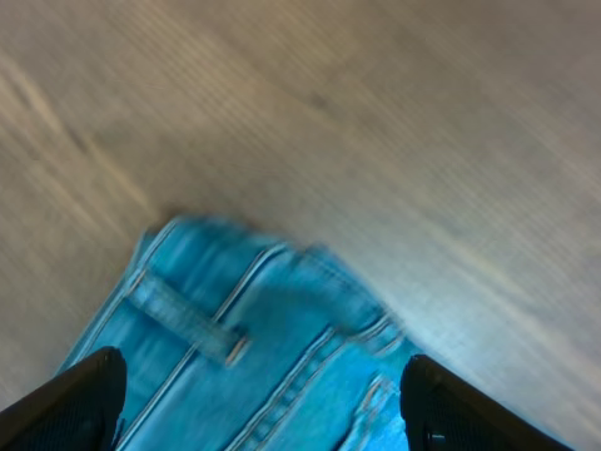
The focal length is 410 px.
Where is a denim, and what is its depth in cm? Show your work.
Pixel: (263, 346)
Edges: (83, 333), (403, 333)
Apparent size = 403 - 83 = 320 px
Actual size: about 18.6 cm
Distance = focal length * actual size / apparent size = 410 * 18.6 / 320 = 23.8 cm
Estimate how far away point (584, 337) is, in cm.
24.3
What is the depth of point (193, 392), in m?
0.230
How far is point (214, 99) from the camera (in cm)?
25.4
